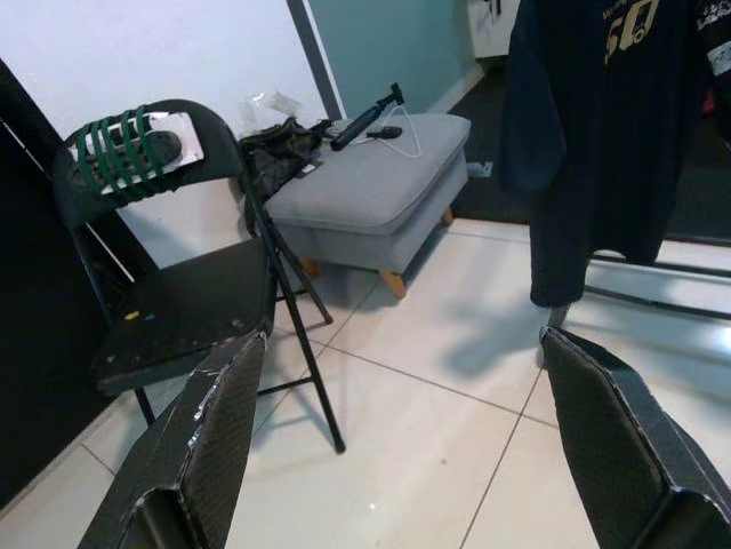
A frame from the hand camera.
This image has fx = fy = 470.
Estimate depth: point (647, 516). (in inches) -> 2.7
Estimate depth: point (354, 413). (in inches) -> 39.6
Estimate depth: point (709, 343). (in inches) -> 35.5
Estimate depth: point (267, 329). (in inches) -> 31.5
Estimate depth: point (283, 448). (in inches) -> 38.8
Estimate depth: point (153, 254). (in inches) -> 43.9
